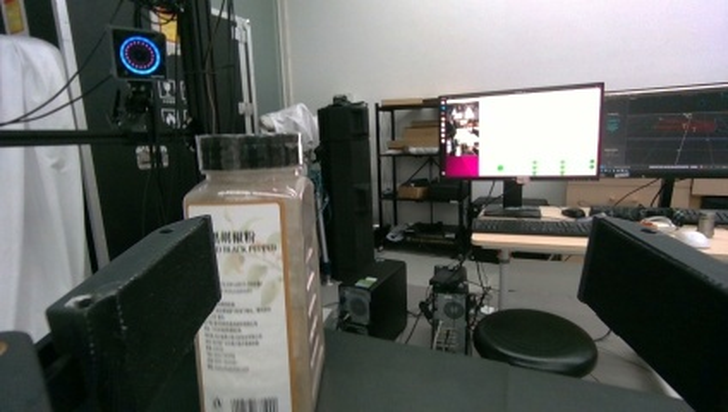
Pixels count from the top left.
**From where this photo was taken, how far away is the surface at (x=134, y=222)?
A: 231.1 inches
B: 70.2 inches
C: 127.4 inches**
B

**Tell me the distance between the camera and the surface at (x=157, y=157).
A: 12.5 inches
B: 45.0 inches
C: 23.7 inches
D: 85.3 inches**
B

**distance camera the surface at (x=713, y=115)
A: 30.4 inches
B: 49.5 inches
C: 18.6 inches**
B

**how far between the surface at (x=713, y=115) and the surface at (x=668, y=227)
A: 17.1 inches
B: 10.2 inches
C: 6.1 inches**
A

